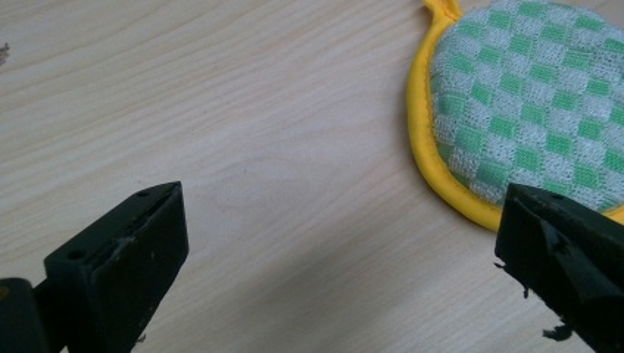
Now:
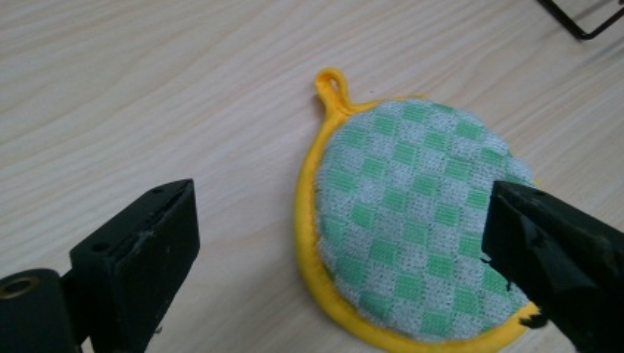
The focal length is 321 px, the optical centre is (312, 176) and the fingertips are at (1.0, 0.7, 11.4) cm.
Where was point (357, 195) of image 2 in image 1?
[475, 77]
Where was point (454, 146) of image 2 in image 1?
[574, 37]
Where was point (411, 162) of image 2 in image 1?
[527, 53]
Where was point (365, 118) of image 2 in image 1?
[480, 13]
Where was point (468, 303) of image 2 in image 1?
[589, 178]
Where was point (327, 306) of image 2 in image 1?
[439, 184]
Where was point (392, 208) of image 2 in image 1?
[509, 91]
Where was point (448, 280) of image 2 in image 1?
[567, 156]
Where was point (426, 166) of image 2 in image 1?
[543, 56]
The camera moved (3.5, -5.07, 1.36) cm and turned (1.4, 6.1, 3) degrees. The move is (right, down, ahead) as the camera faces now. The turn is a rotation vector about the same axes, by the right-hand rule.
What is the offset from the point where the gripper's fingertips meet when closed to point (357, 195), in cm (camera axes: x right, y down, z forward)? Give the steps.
In image 1: (475, 77)
Lens distortion: small
Corrected for the turn = (475, 77) rotated by (-1.4, -6.1, -3) degrees = (428, 83)
Disparity in y = 83 − 195 = -112 px
Pixels from centre = 83 − 176 = -93 px
Depth = (focal length × move down − pixels from centre × move ahead) ÷ disparity = (321 × (-5.07) − (-93) × 1.36) ÷ (-112) = (-1627.47 − (-126.48)) ÷ (-112) = -1500.99 ÷ (-112) = 13.4 cm
Right of the camera = (x − centre x) × depth ÷ focal length = (357 − 312) × 13.4 ÷ 321 = 1.9 cm
Down from the camera = (y − centre y) × depth ÷ focal length = (195 − 176) × 13.4 ÷ 321 = 0.8 cm
Offset = (right, down, depth) − fingertips = (1.9, 0.8, 13.4) − (1.0, 0.7, 11.4) = (0.9, 0.1, 2.0) cm
If I closed now, would that point be between the fingertips? no
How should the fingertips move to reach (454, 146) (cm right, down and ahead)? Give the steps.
In image 1: (574, 37)
Lens distortion: small
Corrected for the turn = (574, 37) rotated by (-1.4, -6.1, -3) degrees = (513, 45)
Disparity in y = 45 − 146 = -101 px
Pixels from centre = 45 − 176 = -131 px
Depth = (focal length × move down − pixels from centre × move ahead) ÷ disparity = (321 × (-5.07) − (-131) × 1.36) ÷ (-101) = (-1627.47 − (-178.16)) ÷ (-101) = -1449.31 ÷ (-101) = 14.3 cm
Right of the camera = (x − centre x) × depth ÷ focal length = (454 − 312) × 14.3 ÷ 321 = 6.3 cm
Down from the camera = (y − centre y) × depth ÷ focal length = (146 − 176) × 14.3 ÷ 321 = -1.3 cm
Offset = (right, down, depth) − fingertips = (6.3, -1.3, 14.3) − (1.0, 0.7, 11.4) = (5.3, -2.0, 2.9) cm
If I closed now, would that point be between the fingertips? no
